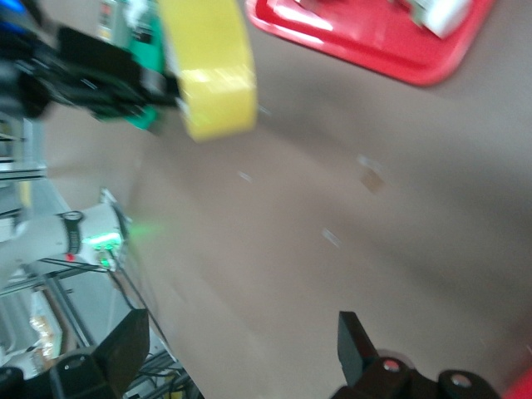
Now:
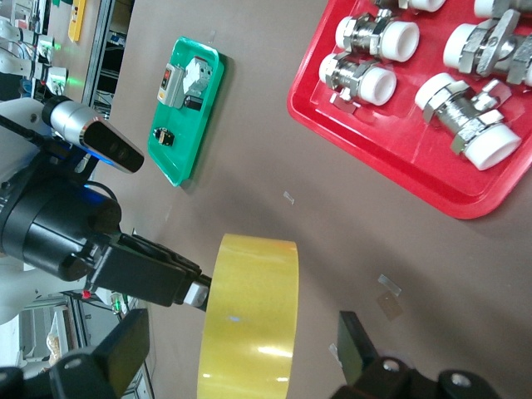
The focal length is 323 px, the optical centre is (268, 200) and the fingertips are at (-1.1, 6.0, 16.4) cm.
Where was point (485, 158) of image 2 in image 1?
[444, 26]
